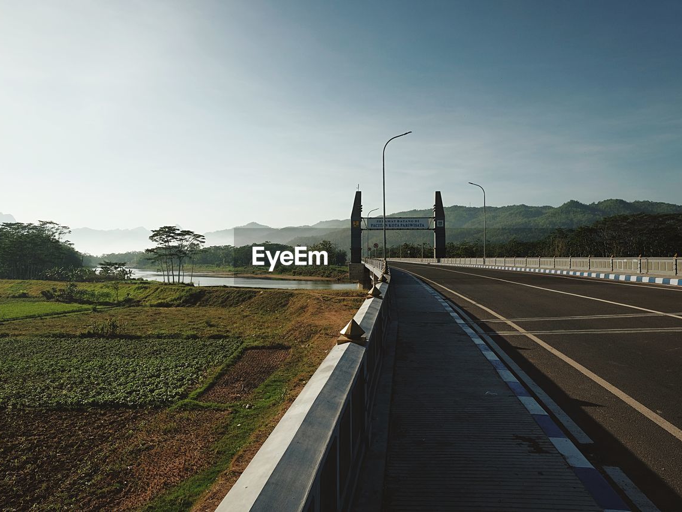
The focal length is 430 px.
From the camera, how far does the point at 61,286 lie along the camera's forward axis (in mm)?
75875

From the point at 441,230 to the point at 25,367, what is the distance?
2465 inches

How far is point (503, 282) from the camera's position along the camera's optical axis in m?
23.2

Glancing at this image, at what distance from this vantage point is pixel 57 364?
67.7ft

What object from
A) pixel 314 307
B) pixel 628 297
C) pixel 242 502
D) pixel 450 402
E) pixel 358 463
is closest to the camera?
pixel 242 502

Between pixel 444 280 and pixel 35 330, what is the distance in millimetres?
32546

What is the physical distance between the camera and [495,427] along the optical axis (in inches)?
158

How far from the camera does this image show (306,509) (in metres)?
1.53

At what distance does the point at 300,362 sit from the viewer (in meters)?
17.1

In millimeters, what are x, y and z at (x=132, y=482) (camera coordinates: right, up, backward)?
(-3864, -4196, -8120)

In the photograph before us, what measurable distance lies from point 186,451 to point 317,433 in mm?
8711

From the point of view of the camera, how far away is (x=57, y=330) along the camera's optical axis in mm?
35093

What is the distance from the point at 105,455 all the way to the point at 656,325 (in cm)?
1231

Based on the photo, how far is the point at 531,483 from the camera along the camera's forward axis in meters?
3.01

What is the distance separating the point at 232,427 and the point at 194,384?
5489 millimetres

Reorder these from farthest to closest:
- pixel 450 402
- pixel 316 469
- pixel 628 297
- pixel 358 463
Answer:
pixel 628 297
pixel 450 402
pixel 358 463
pixel 316 469

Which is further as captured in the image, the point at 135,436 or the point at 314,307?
the point at 314,307

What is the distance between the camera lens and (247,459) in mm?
8127

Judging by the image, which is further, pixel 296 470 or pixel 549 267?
pixel 549 267

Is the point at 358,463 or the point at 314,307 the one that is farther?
the point at 314,307

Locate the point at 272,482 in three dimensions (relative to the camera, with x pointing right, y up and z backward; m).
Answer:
(-0.24, -0.78, -1.49)

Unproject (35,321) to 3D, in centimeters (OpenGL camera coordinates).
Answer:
(-2889, -620, -4159)

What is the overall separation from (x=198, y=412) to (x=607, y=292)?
15.2m
